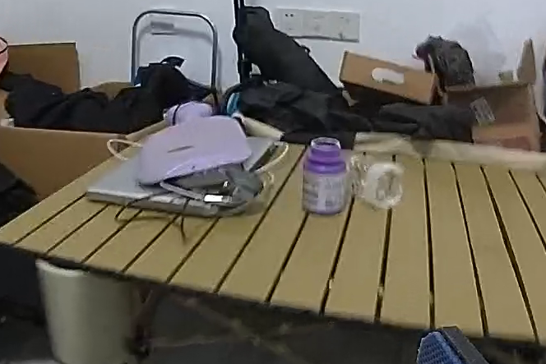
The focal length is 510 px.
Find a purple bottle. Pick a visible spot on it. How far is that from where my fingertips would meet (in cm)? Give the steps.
Where the fingertips would meet: pixel (200, 313), depth ≈ 13.1 cm
Purple bottle: pixel (322, 168), depth ≈ 68.0 cm
Forward = object depth - fingertip depth = 68.0 - 13.1 = 54.9 cm
Right of the fingertips ≈ 16.5 cm
Down from the fingertips ≈ -5.2 cm
Distance = √(forward² + right² + down²) = √(54.9² + 16.5² + (-5.2)²) = 57.6 cm
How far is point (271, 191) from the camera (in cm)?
79.0
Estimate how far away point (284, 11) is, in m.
1.432
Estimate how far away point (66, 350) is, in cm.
104.2
